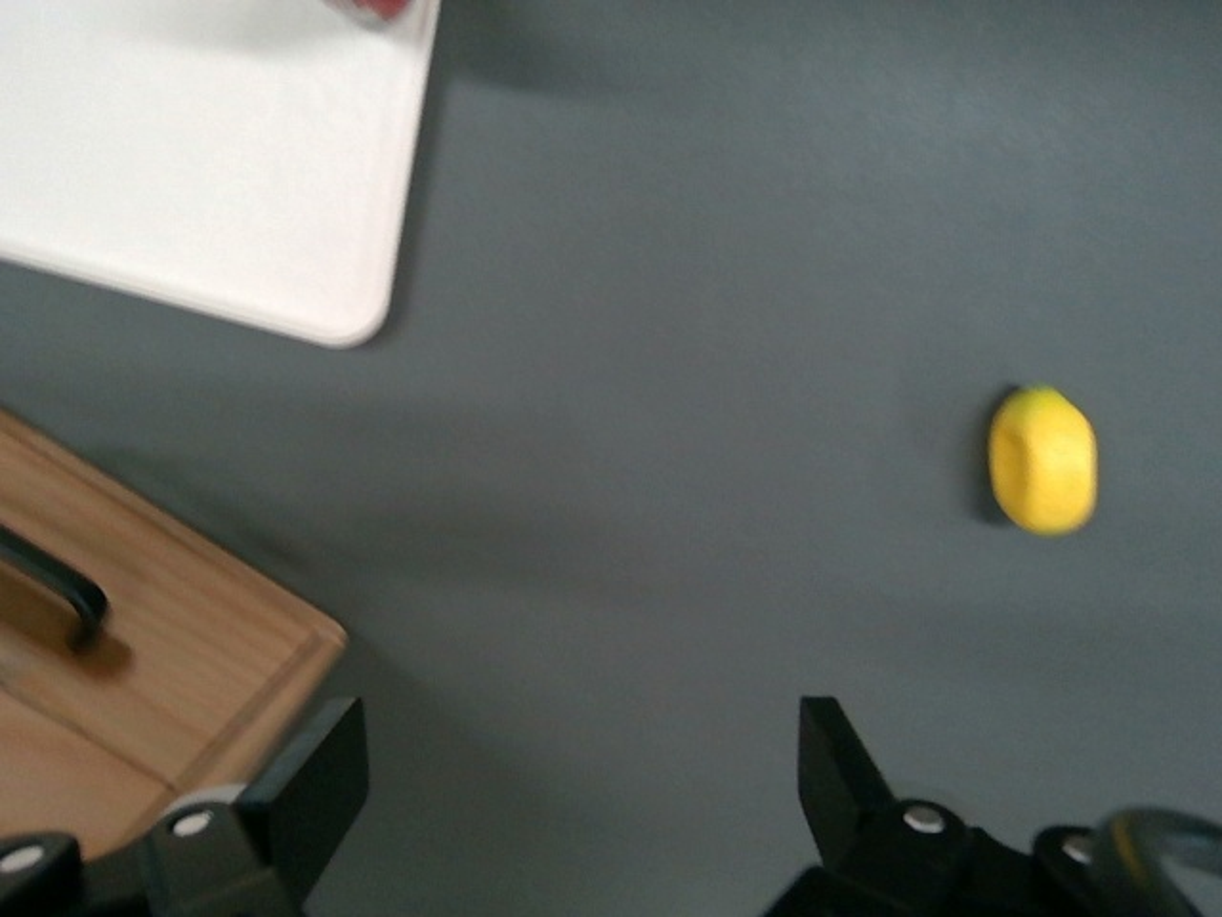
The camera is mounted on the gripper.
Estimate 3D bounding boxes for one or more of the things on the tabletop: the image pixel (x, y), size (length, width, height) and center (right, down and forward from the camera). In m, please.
- yellow lemon: [1043, 451]; [0.079, 0.044, 0.053]; [0.244, -0.002, 0.419] m

